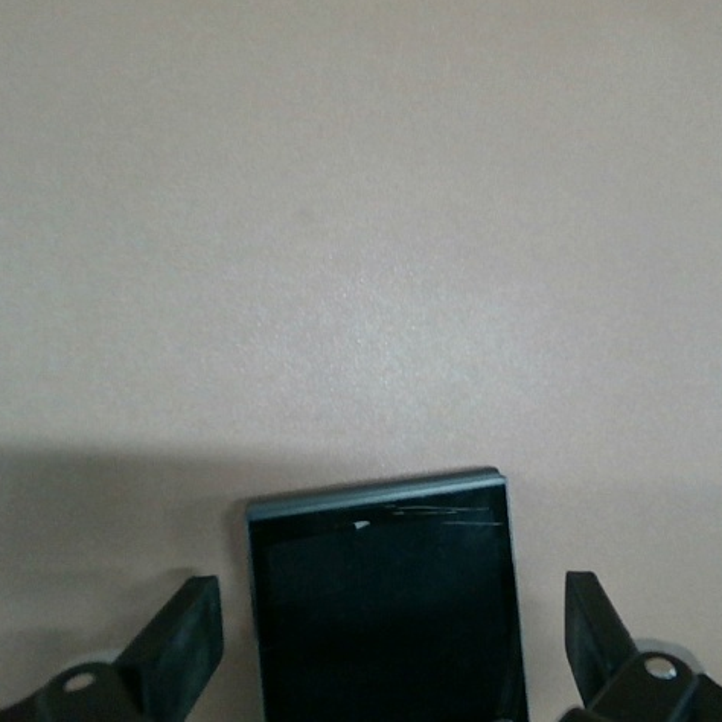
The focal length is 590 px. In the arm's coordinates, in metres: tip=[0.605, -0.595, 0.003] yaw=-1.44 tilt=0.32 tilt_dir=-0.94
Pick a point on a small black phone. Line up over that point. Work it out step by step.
Small black phone: at (386, 602)
Going straight down, the gripper lands at: (395, 585)
Offset right in the picture ≈ -0.003 m
Offset up in the picture ≈ -0.004 m
Picture right, in the arm's axes = (cos(yaw), sin(yaw)) = (cos(-1.44), sin(-1.44)) = (0.130, -0.991)
Picture up, in the arm's axes = (-sin(yaw), cos(yaw)) = (0.991, 0.130)
Move = offset right * picture right + offset up * picture up = -0.003 * (0.130, -0.991) + (-0.004) * (0.991, 0.130) = (-0.004, 0.002) m
New position = tip + move = (0.605, -0.595) + (-0.004, 0.002) = (0.601, -0.593) m
Distance to move = sqrt((-0.004)^2 + 0.002^2) = 0.004 m
Already lined up (within 0.02 m)? 0.004 < 0.02, so yes
